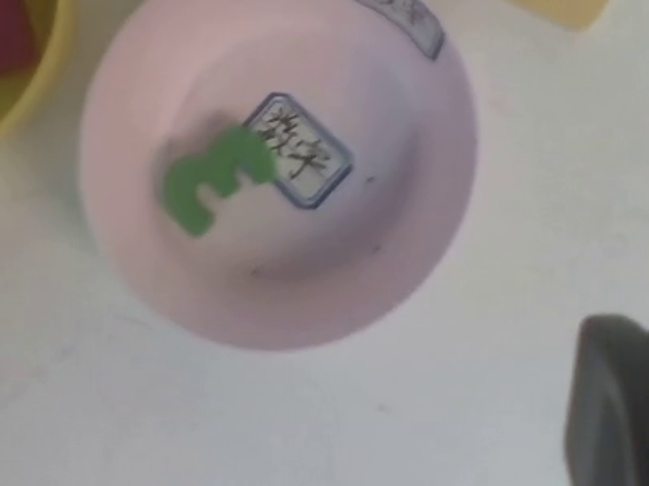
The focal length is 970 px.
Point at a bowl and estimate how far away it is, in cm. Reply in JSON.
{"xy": [290, 44], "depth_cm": 32.6}
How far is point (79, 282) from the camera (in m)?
0.34
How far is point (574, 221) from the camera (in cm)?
31.7
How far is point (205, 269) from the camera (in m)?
0.33
